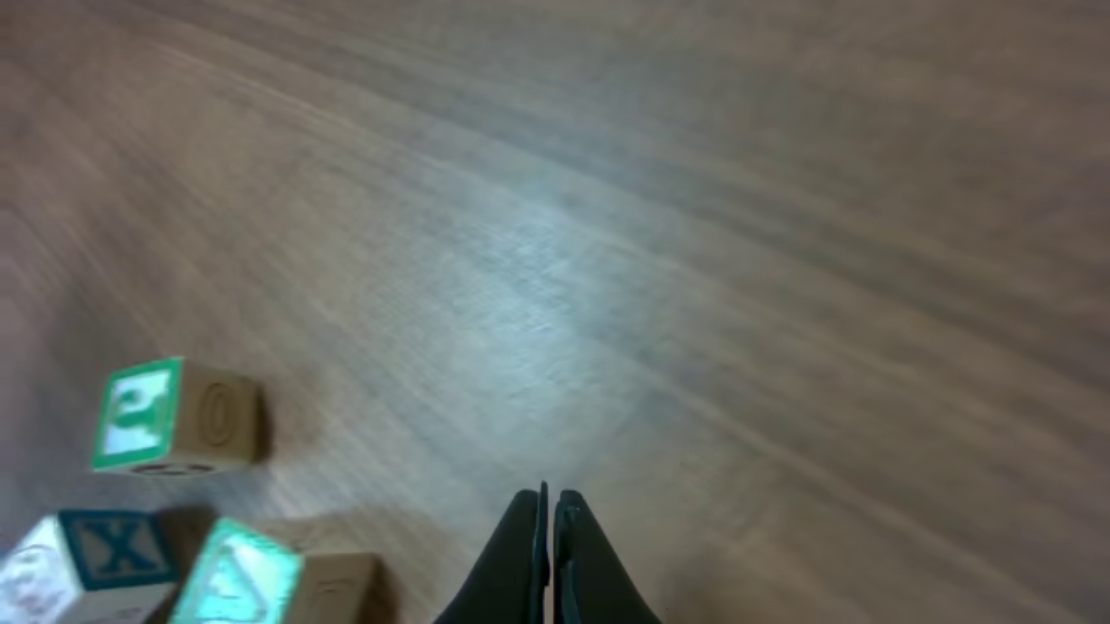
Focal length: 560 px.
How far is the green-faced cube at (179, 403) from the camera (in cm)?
16.8
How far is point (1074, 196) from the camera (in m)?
0.129
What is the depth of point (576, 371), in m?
0.154
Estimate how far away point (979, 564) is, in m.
0.113
